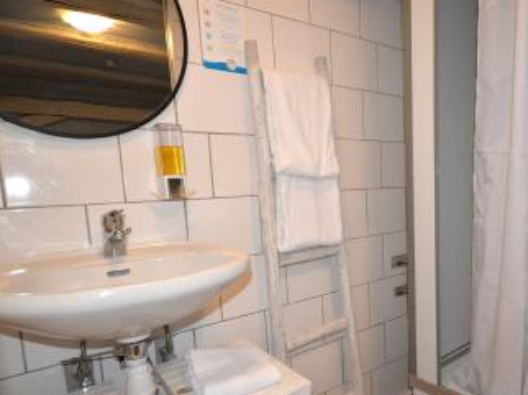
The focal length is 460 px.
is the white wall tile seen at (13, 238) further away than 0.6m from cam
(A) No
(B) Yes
(B)
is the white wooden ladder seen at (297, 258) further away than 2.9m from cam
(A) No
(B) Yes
(A)
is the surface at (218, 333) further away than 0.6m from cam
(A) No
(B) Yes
(B)
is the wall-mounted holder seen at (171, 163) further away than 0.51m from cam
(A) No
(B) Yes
(B)
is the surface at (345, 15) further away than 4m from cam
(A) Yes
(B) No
(B)
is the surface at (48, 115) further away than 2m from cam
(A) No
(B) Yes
(A)
